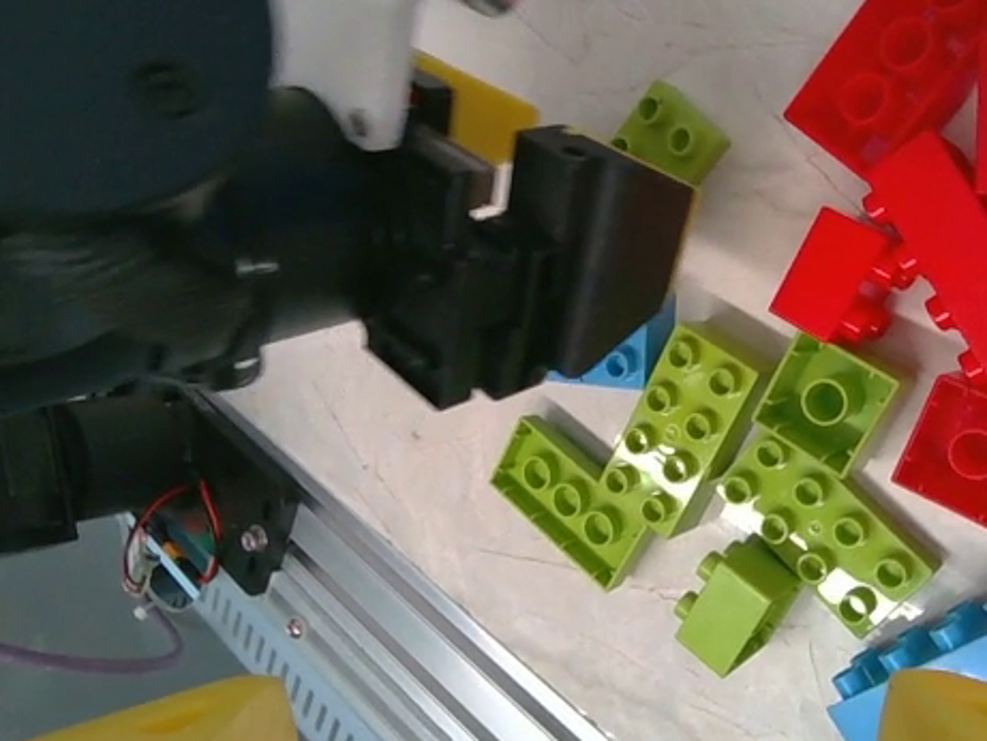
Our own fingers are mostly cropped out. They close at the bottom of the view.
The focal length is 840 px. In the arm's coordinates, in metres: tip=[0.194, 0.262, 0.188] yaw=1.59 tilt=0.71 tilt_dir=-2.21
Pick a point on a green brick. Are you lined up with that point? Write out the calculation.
Green brick: at (863, 566)
Spot straight below the gripper: (914, 504)
Offset right in the picture: about -0.017 m
Offset up in the picture: about -0.022 m
Picture right, in the arm's axes = (cos(yaw), sin(yaw)) = (cos(1.59), sin(1.59)) = (-0.019, 1.000)
Picture up, in the arm's axes = (-sin(yaw), cos(yaw)) = (-1.000, -0.019)
Move = offset right * picture right + offset up * picture up = -0.017 * (-0.019, 1.000) + (-0.022) * (-1.000, -0.019) = (0.022, -0.017) m
Goal = tip + move = (0.194, 0.262) + (0.022, -0.017) = (0.216, 0.245) m
Length of the move = sqrt(0.022^2 + (-0.017)^2) = 0.028 m
Lined up (within 0.02 m)? 0.028 >= 0.02, so no
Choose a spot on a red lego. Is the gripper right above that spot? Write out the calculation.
Red lego: at (896, 73)
Spot straight below the gripper: (914, 504)
Offset right in the picture: about -0.006 m
Offset up in the picture: about 0.112 m
Picture right, in the arm's axes = (cos(yaw), sin(yaw)) = (cos(1.59), sin(1.59)) = (-0.019, 1.000)
Picture up, in the arm's axes = (-sin(yaw), cos(yaw)) = (-1.000, -0.019)
Move = offset right * picture right + offset up * picture up = -0.006 * (-0.019, 1.000) + 0.112 * (-1.000, -0.019) = (-0.112, -0.008) m
Goal = tip + move = (0.194, 0.262) + (-0.112, -0.008) = (0.082, 0.254) m
Length of the move = sqrt((-0.112)^2 + (-0.008)^2) = 0.112 m
Lined up (within 0.02 m)? 0.112 >= 0.02, so no
